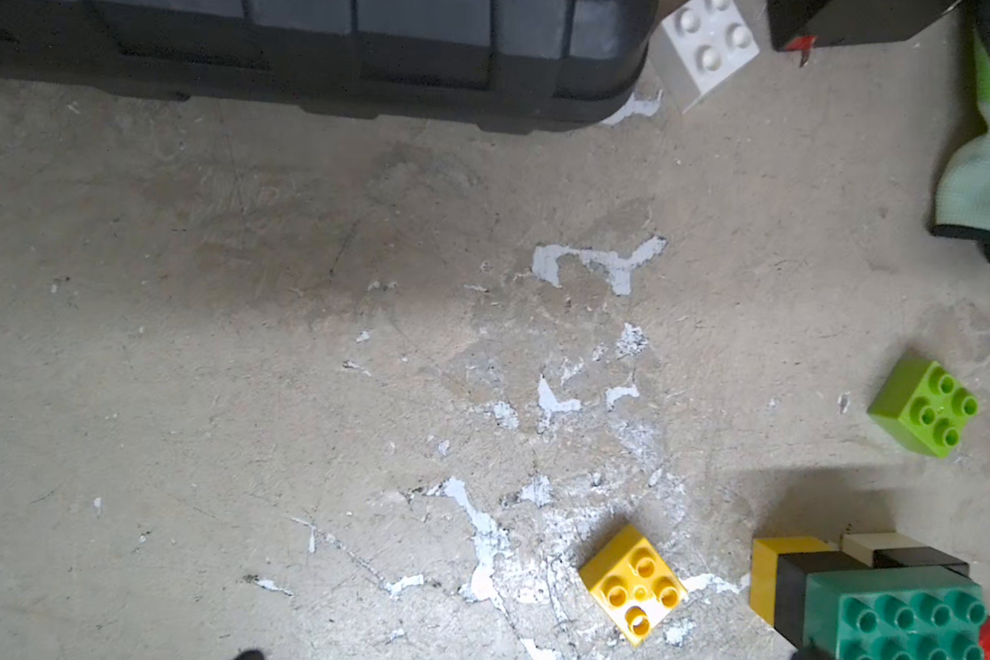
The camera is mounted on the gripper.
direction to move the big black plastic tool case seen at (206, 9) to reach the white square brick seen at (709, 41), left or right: right
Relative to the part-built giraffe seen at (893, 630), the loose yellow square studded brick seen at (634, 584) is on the left in the image.
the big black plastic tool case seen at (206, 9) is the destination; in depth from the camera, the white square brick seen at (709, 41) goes closer
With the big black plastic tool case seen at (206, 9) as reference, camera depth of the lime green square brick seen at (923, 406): farther.
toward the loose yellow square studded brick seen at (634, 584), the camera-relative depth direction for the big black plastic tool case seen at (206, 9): farther
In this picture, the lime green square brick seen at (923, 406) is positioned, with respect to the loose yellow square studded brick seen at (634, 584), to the right.
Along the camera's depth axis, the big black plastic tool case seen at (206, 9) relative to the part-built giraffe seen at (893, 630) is closer.
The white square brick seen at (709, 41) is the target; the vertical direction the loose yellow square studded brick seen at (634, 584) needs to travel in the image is up.
